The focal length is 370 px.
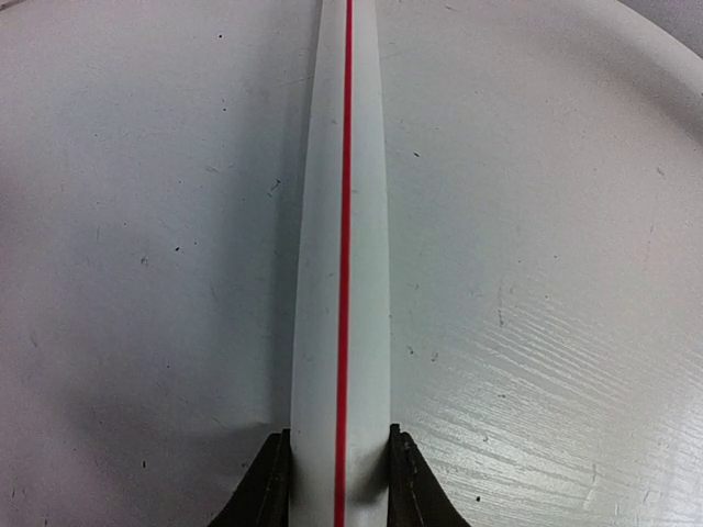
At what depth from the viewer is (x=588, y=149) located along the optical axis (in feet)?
0.466

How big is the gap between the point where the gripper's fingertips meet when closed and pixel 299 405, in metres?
0.017

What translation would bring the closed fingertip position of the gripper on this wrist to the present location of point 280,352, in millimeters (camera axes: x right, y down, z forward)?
(-18, -23, 13)

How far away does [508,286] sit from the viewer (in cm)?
11.7

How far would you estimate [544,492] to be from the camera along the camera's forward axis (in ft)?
0.298

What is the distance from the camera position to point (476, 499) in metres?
0.091

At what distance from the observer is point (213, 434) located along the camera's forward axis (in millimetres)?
97

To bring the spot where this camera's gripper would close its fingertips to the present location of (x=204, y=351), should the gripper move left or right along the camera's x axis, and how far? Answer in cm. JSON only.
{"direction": "left", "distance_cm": 4.2}

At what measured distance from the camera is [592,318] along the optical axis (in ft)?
0.370

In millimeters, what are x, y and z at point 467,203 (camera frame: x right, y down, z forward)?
(45, -19, 128)

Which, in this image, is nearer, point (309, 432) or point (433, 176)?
point (309, 432)

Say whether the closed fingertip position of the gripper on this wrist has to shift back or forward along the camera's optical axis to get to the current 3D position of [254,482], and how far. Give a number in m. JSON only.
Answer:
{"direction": "back", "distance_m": 0.026}

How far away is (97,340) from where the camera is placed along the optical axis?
0.105 meters

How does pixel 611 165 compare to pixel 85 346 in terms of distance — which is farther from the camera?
pixel 611 165

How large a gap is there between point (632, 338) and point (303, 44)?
0.191 m

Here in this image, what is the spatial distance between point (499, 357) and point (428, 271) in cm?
3.6

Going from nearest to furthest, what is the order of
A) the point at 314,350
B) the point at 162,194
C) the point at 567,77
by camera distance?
1. the point at 314,350
2. the point at 162,194
3. the point at 567,77

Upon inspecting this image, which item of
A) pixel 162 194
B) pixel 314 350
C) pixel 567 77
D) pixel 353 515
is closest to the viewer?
pixel 353 515

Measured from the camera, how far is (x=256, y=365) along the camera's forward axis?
0.345 ft

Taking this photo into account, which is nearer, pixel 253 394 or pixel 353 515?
pixel 353 515

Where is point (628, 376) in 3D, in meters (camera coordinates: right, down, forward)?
(0.105, 0.044, 0.105)

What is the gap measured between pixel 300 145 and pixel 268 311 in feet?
0.206

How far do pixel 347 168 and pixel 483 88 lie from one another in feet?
0.273

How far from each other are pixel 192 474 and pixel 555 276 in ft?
0.445

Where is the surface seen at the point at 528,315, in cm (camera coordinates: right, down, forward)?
(6.2, 2.0, 11.3)

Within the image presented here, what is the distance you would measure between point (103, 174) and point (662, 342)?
237 mm

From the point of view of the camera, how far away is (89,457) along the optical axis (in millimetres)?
90
